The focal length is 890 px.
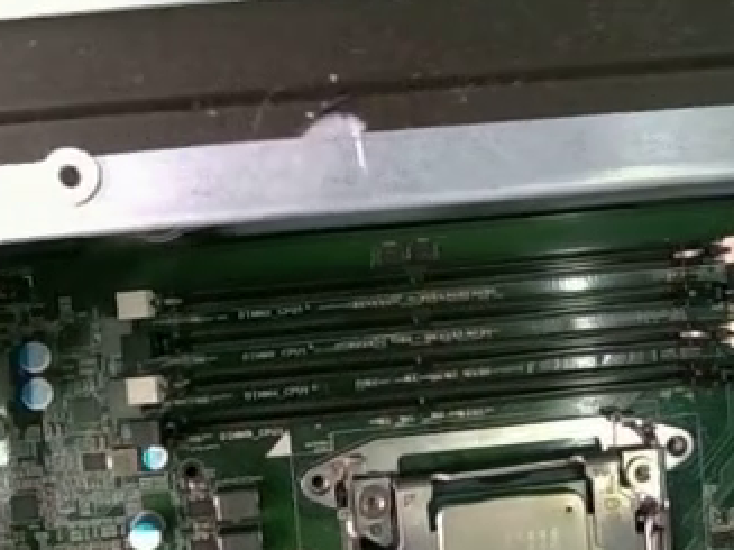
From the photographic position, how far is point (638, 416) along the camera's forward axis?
238mm

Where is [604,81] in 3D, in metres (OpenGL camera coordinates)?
(0.020, 0.017, -0.081)

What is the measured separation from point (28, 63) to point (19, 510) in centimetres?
17.0

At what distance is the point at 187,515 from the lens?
219 millimetres

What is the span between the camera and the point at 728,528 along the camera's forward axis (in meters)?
0.243

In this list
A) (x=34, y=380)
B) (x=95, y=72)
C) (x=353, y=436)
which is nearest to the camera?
(x=95, y=72)

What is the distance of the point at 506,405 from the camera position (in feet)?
0.764

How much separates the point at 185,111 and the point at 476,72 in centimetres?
2.5

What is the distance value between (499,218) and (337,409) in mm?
64

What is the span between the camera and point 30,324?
0.215 metres

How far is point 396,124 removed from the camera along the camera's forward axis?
0.258 ft

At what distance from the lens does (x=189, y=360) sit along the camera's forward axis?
21.7 cm

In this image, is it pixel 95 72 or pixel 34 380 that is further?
pixel 34 380

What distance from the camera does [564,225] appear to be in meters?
0.237

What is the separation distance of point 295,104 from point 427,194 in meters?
0.014

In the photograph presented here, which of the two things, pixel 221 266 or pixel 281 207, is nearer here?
pixel 281 207

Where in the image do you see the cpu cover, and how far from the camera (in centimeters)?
[382,548], 22.3 centimeters

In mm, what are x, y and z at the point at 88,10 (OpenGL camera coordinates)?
(-24, 22, -74)
